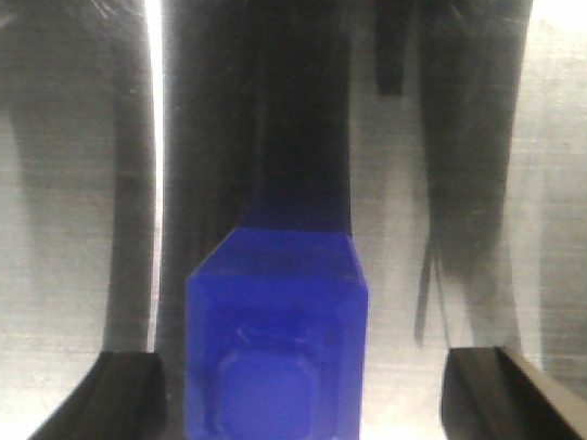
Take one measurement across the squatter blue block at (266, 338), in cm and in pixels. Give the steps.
Physical size ≈ 4.3 cm
Opposite edges: (187, 335), (363, 342)
Size in pixels = sqrt((363 - 187)^2 + (342 - 335)^2) = 176 px
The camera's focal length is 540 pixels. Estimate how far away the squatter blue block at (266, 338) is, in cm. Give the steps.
Distance from the camera = focal length * physical size / size in pixels = 540 * 4.3 / 176 = 13.2 cm
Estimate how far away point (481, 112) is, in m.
0.193
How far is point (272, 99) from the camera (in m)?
0.195
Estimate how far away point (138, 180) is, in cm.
20.1
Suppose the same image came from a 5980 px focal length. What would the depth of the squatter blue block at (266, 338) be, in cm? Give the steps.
Distance from the camera = focal length * physical size / size in pixels = 5980 * 4.3 / 176 = 146.1 cm
